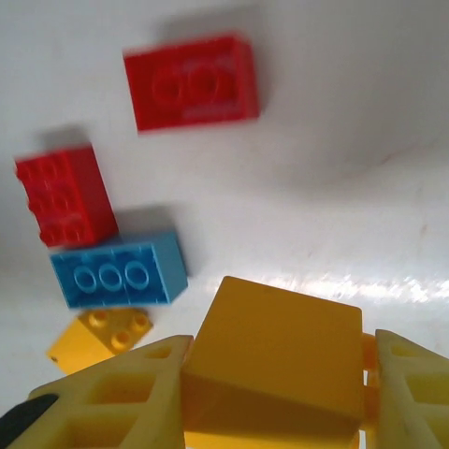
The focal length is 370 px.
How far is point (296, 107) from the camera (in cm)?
15.5
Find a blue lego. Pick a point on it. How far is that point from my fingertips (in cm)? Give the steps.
Where the fingertips would meet: pixel (279, 355), depth ≈ 9.4 cm
Blue lego: pixel (136, 270), depth ≈ 17.9 cm
Forward = object depth - fingertip depth = 17.9 - 9.4 = 8.5 cm
Right of the fingertips ≈ -6.9 cm
Down from the fingertips ≈ -1.1 cm
Total distance = √(forward² + right² + down²) = √(8.5² + (-6.9)² + (-1.1)²) = 11.0 cm
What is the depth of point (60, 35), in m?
0.17
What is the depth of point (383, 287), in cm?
16.9
